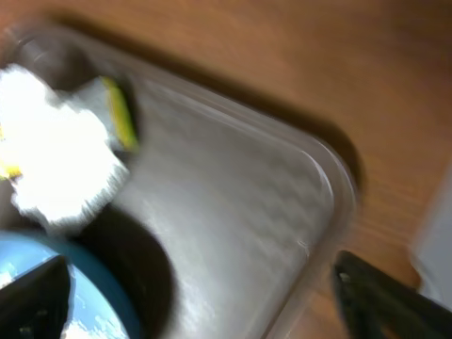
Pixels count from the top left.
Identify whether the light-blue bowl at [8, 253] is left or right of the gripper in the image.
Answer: For the light-blue bowl at [8, 253], it's left.
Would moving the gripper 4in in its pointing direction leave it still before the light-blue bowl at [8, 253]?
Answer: yes
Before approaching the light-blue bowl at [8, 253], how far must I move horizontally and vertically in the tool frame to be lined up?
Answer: It's 6.7in to the left and 4.4in down in the gripper's frame.
